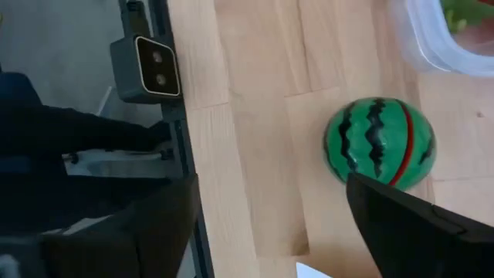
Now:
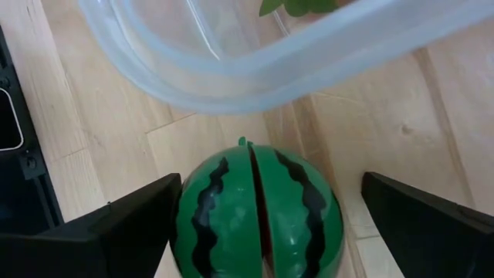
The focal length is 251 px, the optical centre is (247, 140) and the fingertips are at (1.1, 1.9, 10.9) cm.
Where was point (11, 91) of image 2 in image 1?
[173, 50]
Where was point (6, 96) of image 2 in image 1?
[170, 53]
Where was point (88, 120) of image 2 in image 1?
[235, 82]
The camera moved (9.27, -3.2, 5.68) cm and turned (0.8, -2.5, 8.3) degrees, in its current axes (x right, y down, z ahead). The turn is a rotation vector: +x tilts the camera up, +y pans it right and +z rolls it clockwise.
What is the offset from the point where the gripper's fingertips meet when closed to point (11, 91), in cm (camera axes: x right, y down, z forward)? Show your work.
Match in image 1: (173, 50)
Lens distortion: small
Corrected for the turn = (173, 50) rotated by (-0.8, 2.5, -8.3) degrees = (173, 66)
Shift in x = 173 - 11 = 162 px
Pixels from centre = 173 - 247 = -74 px
Depth = (focal length × move right - pixels from centre × move ahead) / shift = (251 × 9.27 - (-74) × 5.68) / 162 = (2326.77 - (-420.32)) / 162 = 2747.09 / 162 = 17.0 cm
Right of the camera ≈ -16.2 cm
Down from the camera ≈ -3.3 cm
Offset = (right, down, depth) - fingertips = (-16.2, -3.3, 17.0) - (1.1, 1.9, 10.9) = (-17.3, -5.2, 6.1) cm
Is that point where the fingertips would close? no
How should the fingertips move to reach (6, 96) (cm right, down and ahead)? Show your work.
Match in image 1: (170, 53)
Lens distortion: small
Corrected for the turn = (170, 53) rotated by (-0.8, 2.5, -8.3) degrees = (171, 69)
Shift in x = 171 - 6 = 165 px
Pixels from centre = 171 - 247 = -76 px
Depth = (focal length × move right - pixels from centre × move ahead) / shift = (251 × 9.27 - (-76) × 5.68) / 165 = (2326.77 - (-431.68)) / 165 = 2758.45 / 165 = 16.7 cm
Right of the camera ≈ -16.2 cm
Down from the camera ≈ -2.9 cm
Offset = (right, down, depth) - fingertips = (-16.2, -2.9, 16.7) - (1.1, 1.9, 10.9) = (-17.3, -4.8, 5.8) cm
Is that point where the fingertips would close? no
